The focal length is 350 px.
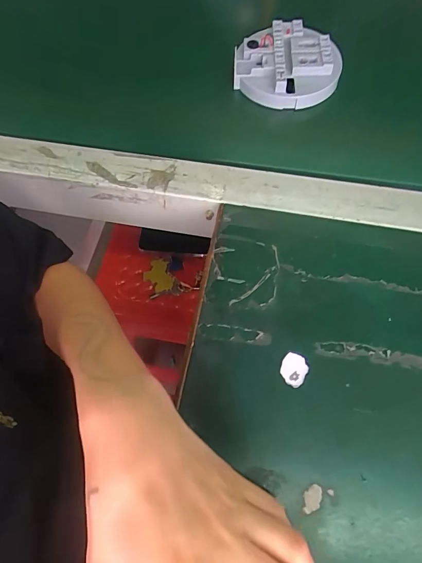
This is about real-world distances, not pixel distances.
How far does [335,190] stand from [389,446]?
0.632 ft

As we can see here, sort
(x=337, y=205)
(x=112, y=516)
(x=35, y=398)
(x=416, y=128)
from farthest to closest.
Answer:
(x=416, y=128) > (x=337, y=205) > (x=35, y=398) > (x=112, y=516)

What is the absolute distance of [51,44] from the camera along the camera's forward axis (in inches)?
23.02

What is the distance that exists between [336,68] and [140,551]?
406 mm

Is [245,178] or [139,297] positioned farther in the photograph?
[139,297]

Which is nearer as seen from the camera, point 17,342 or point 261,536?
point 261,536

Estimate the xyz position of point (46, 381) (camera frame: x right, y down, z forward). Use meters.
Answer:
(-0.127, 0.077, 0.274)

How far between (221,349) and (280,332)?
0.044 m

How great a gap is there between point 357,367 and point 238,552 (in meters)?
0.133

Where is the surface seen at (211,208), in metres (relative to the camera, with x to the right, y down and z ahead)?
(0.001, -0.062, 0.301)

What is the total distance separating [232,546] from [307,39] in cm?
42.3

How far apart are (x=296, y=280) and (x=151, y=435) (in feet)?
0.487

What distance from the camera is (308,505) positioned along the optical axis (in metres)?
0.209

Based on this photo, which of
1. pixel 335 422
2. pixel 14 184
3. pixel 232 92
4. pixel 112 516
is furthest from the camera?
pixel 232 92

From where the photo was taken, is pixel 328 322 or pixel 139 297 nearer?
pixel 328 322

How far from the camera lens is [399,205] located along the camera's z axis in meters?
0.288

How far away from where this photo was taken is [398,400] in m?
0.230

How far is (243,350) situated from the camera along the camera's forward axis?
244mm

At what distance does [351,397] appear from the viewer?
0.765 feet

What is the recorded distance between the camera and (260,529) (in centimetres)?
17.9

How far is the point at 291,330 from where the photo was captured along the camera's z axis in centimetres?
25.0

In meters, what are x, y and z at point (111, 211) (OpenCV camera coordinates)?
(-0.094, -0.066, 0.337)

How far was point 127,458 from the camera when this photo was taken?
175 millimetres
